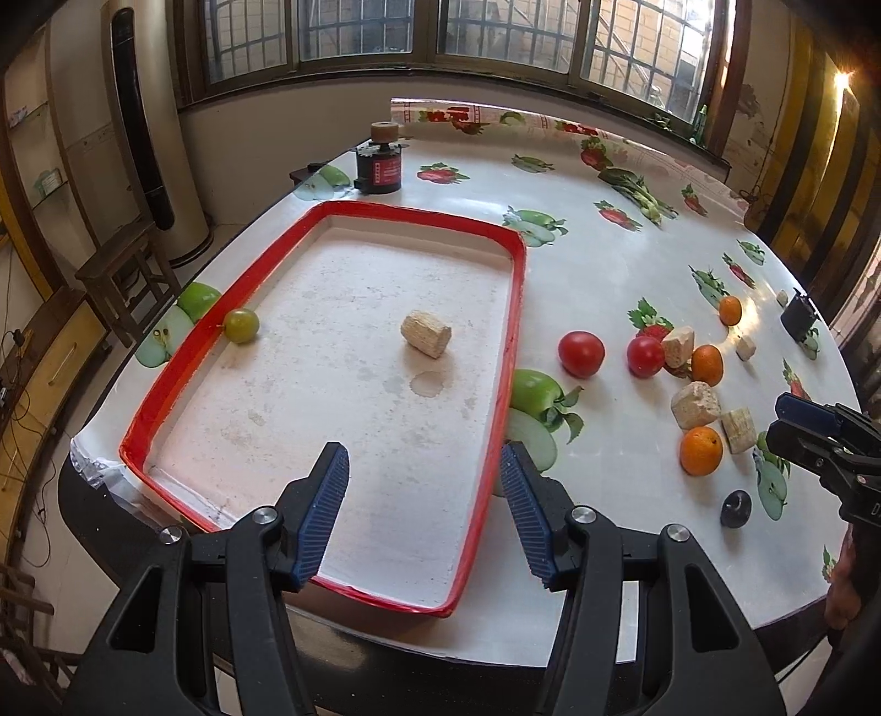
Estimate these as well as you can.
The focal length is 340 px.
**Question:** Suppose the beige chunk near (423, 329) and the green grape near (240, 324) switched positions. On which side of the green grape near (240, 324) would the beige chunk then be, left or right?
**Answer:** left

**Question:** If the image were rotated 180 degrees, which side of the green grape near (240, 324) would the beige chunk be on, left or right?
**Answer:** left

